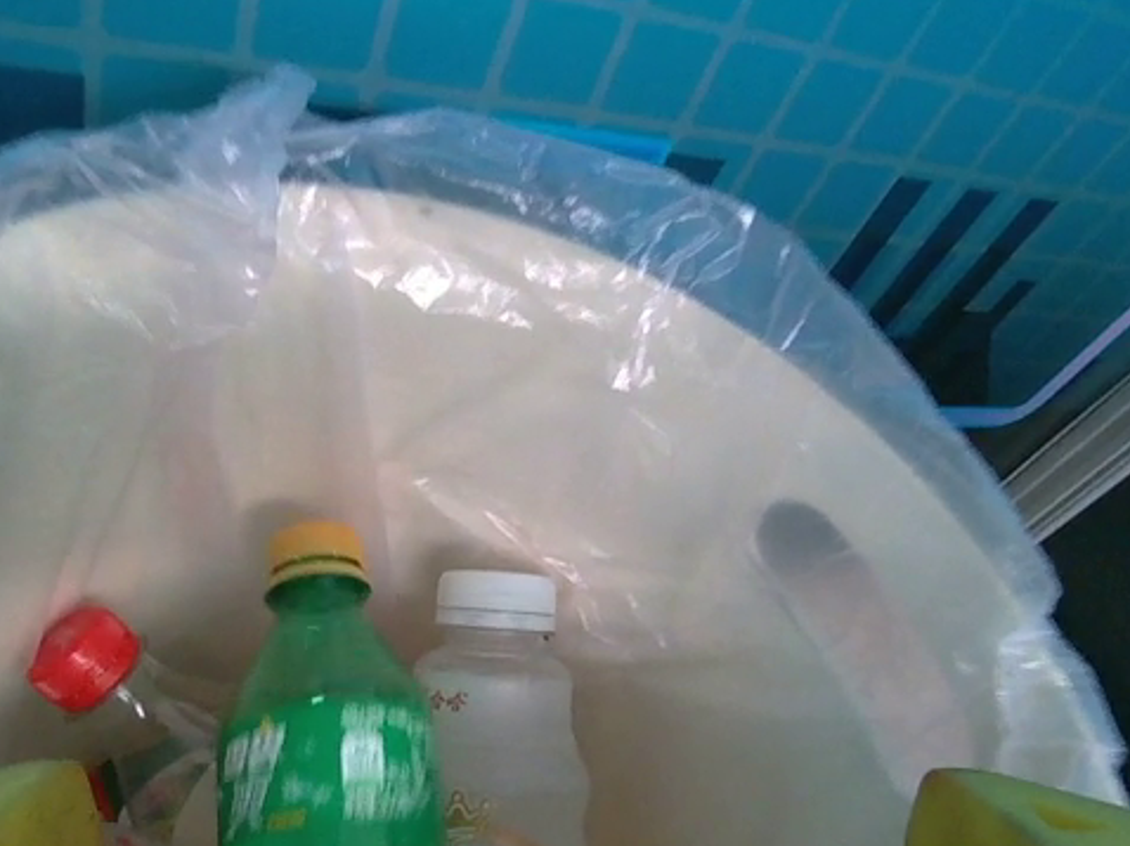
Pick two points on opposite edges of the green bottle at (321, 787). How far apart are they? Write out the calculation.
Actual size ~ 5.8 cm
Edge pixels: (218, 790), (441, 784)
Size in pixels = sqrt((441 - 218)**2 + (790 - 784)**2) = 223 px
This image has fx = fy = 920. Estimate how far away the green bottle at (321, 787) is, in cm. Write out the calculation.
Distance from the camera = focal length * actual size / size in pixels = 920 * 5.8 / 223 = 23.9 cm
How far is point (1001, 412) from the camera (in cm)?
56.7
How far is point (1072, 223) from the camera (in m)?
0.432
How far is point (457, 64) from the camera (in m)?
0.271
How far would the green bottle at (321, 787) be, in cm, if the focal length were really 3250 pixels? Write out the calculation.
Distance from the camera = focal length * actual size / size in pixels = 3250 * 5.8 / 223 = 84.5 cm
